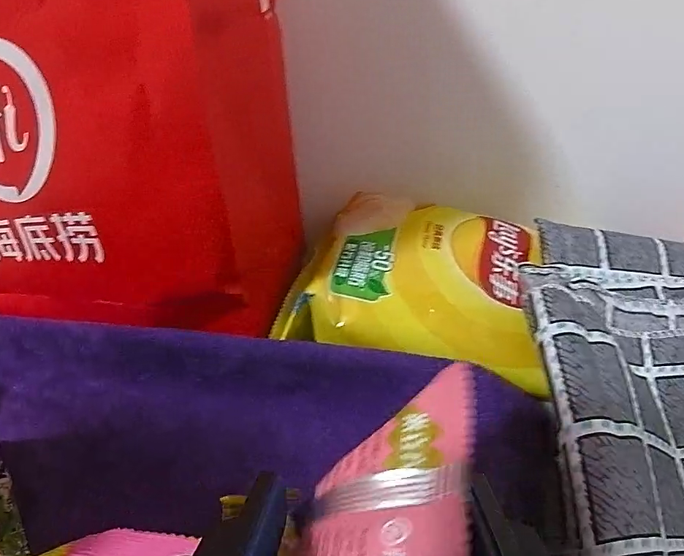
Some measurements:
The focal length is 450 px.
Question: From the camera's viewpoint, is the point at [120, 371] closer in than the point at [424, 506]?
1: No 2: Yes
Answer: 1: No

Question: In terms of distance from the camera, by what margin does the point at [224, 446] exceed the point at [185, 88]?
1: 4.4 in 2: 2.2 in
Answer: 2: 2.2 in

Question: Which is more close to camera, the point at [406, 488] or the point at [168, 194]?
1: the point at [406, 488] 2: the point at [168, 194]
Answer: 1: the point at [406, 488]

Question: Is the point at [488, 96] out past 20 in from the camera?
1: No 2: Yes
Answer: 1: No

